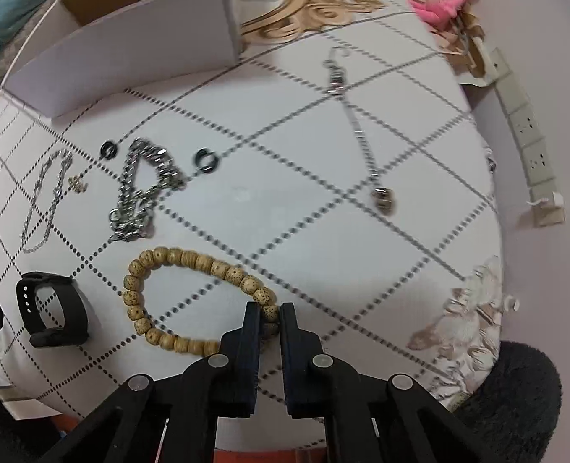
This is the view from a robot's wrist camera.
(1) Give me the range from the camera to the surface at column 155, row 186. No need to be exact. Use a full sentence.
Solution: Along the camera's viewing axis, the surface at column 155, row 186 is 0.14 m out.
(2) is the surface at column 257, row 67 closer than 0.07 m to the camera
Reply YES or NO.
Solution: NO
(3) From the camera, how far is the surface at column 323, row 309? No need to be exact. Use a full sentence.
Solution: Seen from the camera, the surface at column 323, row 309 lies at a depth of 0.13 m.
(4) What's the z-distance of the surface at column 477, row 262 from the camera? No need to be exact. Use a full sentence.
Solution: From where the picture was taken, the surface at column 477, row 262 is about 0.13 m away.
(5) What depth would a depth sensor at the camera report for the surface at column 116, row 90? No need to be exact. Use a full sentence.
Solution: The surface at column 116, row 90 appears at a camera distance of 0.15 m.
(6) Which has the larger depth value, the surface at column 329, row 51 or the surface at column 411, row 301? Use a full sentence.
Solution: Given the surface at column 329, row 51 and the surface at column 411, row 301, the farther one from the lens is the surface at column 329, row 51.
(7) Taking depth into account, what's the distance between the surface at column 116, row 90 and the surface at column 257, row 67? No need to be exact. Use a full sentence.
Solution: The distance separating the surface at column 116, row 90 and the surface at column 257, row 67 is roughly 0.11 m.
